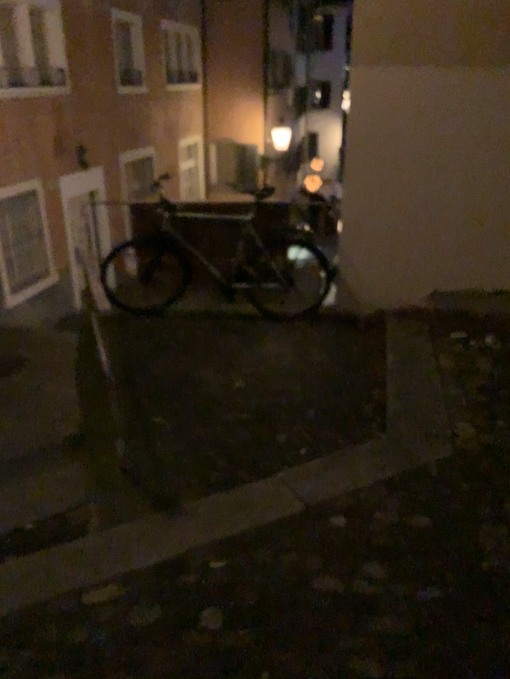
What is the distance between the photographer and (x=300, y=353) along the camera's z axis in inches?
158

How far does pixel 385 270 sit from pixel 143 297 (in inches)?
77.2

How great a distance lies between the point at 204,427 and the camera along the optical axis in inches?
124

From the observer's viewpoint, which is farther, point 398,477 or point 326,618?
point 398,477

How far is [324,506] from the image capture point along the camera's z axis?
234 centimetres

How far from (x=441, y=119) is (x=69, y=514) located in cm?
337

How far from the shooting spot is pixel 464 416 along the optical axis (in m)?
2.98

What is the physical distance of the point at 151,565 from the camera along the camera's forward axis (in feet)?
6.78

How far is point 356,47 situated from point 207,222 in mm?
1662

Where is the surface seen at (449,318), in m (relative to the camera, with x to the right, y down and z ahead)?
(1.44, -0.10, 4.23)

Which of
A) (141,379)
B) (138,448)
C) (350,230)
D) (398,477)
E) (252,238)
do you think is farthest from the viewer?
(252,238)

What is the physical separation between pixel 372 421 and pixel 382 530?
0.96 metres

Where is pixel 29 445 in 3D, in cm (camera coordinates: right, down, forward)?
(-172, 87, 438)

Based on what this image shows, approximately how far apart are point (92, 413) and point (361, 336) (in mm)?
2028

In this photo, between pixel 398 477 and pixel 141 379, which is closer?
pixel 398 477

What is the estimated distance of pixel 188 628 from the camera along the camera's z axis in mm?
1796

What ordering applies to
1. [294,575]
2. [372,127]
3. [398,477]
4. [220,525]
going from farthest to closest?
[372,127] → [398,477] → [220,525] → [294,575]

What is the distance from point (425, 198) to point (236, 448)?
235 cm

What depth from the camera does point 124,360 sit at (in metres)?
3.92

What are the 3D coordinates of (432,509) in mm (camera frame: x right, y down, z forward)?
(722, 716, 2307)

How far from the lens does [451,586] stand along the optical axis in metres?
1.92

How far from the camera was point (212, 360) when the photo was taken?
3.92 metres

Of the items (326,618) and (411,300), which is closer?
(326,618)
